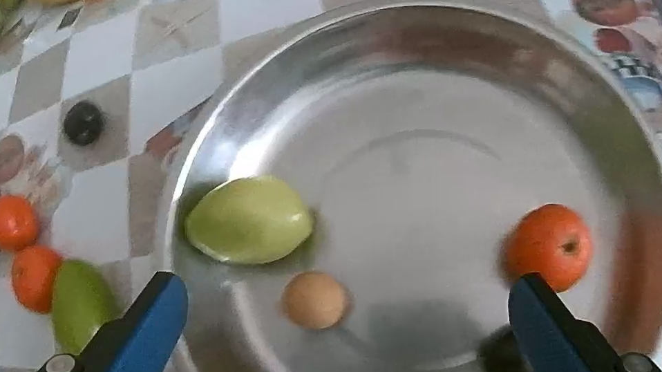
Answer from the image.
Which side edge of the frame is the dark fruit near x=506, y=359 farthest from: right or left?
Left.
Asked which side of the small brown fruit near x=316, y=301 the dark fruit near x=506, y=359 is on, which answer would be the truth, left or right?
Right.
Sorting by position in the frame with the highest in the image listed first, which of the pale green fruit near x=249, y=219 or the small brown fruit near x=316, y=301 comes first?
The pale green fruit.
Counting pixel rows from the top of the image, which of the dark fruit near x=506, y=359 or the pale green fruit near x=249, y=219 has the lower row index?
The pale green fruit.
